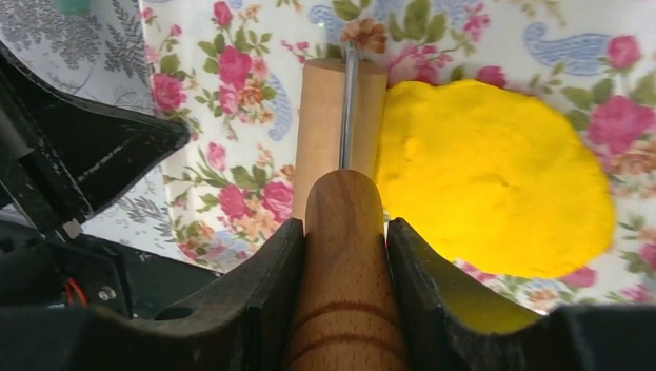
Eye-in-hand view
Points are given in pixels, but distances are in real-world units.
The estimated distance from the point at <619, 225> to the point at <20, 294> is 45.8 cm.
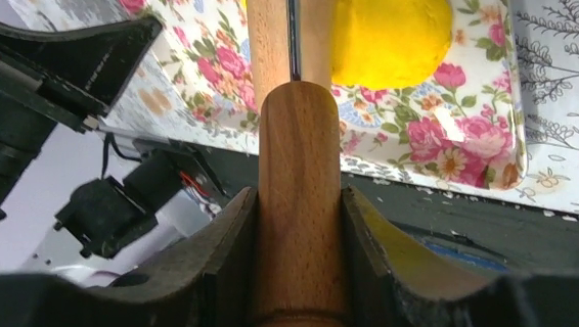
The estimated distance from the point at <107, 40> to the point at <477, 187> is 28.0 cm.
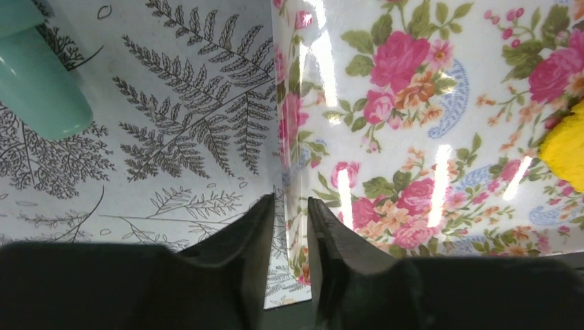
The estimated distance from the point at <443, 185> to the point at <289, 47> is 12.2 cm.
